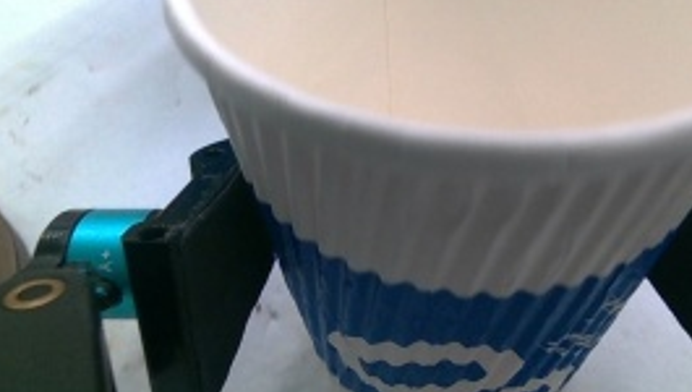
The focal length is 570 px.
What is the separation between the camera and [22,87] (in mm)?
194

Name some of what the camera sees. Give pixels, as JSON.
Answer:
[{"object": "cup", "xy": [476, 179]}]

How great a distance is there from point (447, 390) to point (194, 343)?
0.111 ft

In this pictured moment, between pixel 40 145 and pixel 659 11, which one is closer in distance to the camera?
pixel 659 11

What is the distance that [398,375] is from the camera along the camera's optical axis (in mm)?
74

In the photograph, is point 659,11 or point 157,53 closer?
point 659,11

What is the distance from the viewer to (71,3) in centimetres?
22.5

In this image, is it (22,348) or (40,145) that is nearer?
(22,348)

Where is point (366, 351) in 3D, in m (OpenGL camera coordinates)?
(0.003, -0.019, -0.072)

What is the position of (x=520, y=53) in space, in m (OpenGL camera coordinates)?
(0.029, 0.023, -0.089)

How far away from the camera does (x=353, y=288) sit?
0.202 ft

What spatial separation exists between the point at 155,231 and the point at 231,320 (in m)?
0.020

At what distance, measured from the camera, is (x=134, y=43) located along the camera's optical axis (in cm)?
20.8

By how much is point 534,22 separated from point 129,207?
120mm

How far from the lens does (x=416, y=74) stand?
0.097 m

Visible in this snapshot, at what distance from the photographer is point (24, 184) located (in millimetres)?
167

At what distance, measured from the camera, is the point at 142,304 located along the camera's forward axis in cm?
7.6

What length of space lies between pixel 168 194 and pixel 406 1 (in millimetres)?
98
